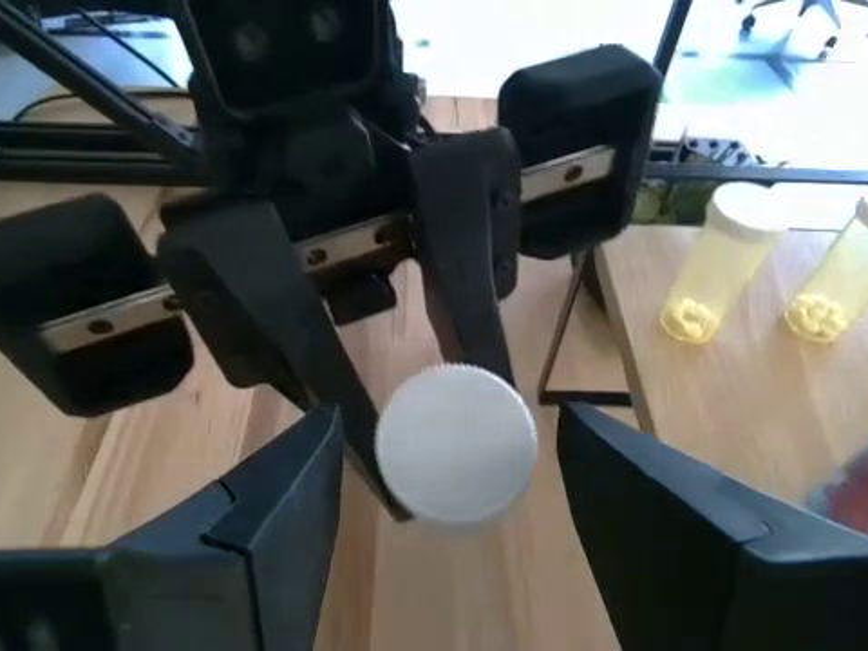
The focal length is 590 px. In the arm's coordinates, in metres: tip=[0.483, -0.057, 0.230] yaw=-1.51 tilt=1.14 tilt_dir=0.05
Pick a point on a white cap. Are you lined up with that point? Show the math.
White cap: pixel (454, 431)
Where the gripper would land if lowered vertically: (461, 426)
Error right in the image: about -0.003 m
Error up in the image: about -0.010 m
Image right, in the arm's axes = (cos(yaw), sin(yaw)) = (cos(-1.51), sin(-1.51)) = (0.061, -0.998)
Image up, in the arm's axes = (-sin(yaw), cos(yaw)) = (0.998, 0.061)
Move = error right * image right + error up * image up = -0.003 * (0.061, -0.998) + (-0.010) * (0.998, 0.061) = (-0.010, 0.002) m
Target = tip + move = (0.483, -0.057) + (-0.010, 0.002) = (0.473, -0.055) m
Distance to move = sqrt((-0.010)^2 + 0.002^2) = 0.010 m
Lined up (within 0.02 m)? 0.010 < 0.02, so yes
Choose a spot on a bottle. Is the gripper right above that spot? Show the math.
Bottle: pixel (744, 228)
Where the gripper would land if lowered vertically: (461, 426)
Error right in the image: about 0.103 m
Error up in the image: about 0.098 m
Image right, in the arm's axes = (cos(yaw), sin(yaw)) = (cos(-1.51), sin(-1.51)) = (0.061, -0.998)
Image up, in the arm's axes = (-sin(yaw), cos(yaw)) = (0.998, 0.061)
Move = error right * image right + error up * image up = 0.103 * (0.061, -0.998) + 0.098 * (0.998, 0.061) = (0.104, -0.097) m
Target = tip + move = (0.483, -0.057) + (0.104, -0.097) = (0.587, -0.154) m
Distance to move = sqrt(0.104^2 + (-0.097)^2) = 0.142 m
Lined up (within 0.02 m)? 0.142 >= 0.02, so no
